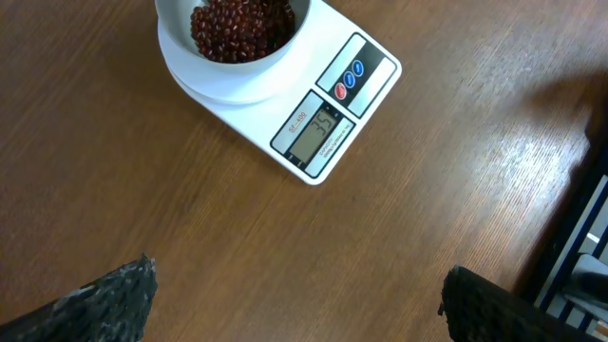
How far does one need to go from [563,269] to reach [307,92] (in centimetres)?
29.8

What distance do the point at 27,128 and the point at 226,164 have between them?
0.203m

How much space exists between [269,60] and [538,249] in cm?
32.1

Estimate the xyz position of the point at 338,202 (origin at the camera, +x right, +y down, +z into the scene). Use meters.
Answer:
(0.034, 0.031, 0.307)

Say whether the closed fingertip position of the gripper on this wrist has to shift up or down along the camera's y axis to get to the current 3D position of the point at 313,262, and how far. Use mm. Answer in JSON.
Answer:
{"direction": "down", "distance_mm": 55}

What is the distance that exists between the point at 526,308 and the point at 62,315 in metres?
0.098

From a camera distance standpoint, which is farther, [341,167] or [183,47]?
[341,167]

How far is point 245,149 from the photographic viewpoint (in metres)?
0.309

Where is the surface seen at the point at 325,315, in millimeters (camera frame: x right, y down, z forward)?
(20, 139, 297)

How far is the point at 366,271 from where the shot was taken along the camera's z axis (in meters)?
0.302

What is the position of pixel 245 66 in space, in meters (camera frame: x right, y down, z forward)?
(-0.045, -0.080, 0.236)

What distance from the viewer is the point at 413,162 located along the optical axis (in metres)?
0.314

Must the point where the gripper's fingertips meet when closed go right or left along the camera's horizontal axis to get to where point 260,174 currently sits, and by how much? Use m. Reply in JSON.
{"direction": "left", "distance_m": 0.043}

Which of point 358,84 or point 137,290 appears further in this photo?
point 358,84

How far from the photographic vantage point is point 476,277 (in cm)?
8.4

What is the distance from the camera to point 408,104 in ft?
1.048

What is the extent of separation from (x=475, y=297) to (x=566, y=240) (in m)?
0.301

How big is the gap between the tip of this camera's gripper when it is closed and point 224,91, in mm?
219

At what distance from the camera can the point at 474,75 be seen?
12.80 inches

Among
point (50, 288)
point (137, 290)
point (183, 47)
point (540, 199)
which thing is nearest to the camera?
point (137, 290)

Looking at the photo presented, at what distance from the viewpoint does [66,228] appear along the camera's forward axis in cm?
29.7

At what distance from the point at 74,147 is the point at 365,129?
29.2 cm

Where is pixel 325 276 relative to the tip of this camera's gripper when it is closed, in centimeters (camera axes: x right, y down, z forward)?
(2.1, 6.9, 20.5)

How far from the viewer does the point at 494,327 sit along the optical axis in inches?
2.95

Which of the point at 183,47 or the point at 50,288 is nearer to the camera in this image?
the point at 183,47

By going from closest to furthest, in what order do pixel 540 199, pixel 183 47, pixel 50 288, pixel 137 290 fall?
pixel 137 290 → pixel 183 47 → pixel 50 288 → pixel 540 199

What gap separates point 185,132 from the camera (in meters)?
0.309
